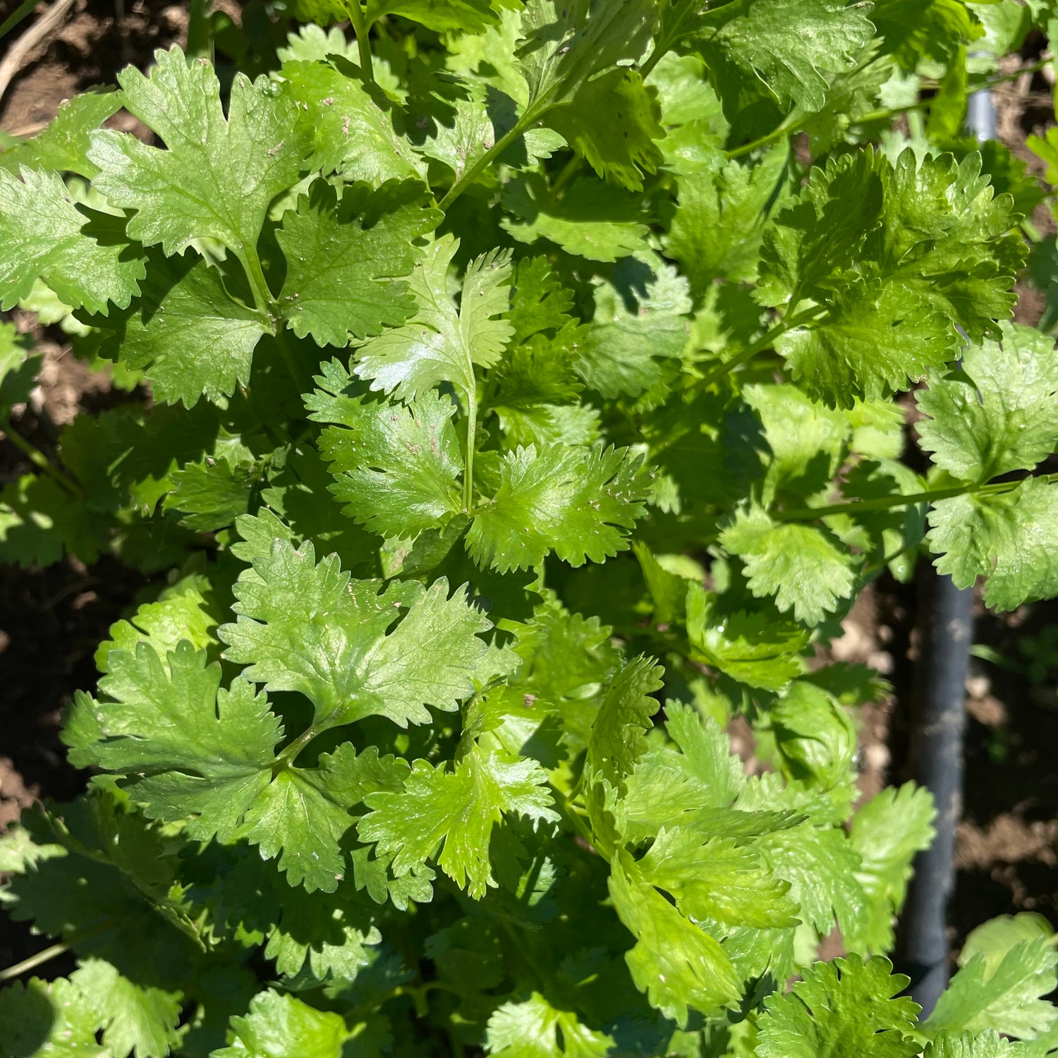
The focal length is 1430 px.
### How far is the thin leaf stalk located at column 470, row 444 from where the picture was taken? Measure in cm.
34.0 cm

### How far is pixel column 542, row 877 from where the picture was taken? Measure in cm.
36.5 cm

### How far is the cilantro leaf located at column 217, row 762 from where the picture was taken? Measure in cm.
31.7 cm

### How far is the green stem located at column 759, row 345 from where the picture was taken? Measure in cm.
37.1 cm

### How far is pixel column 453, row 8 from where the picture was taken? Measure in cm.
33.4 cm

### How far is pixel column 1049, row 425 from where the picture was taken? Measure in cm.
37.6 cm

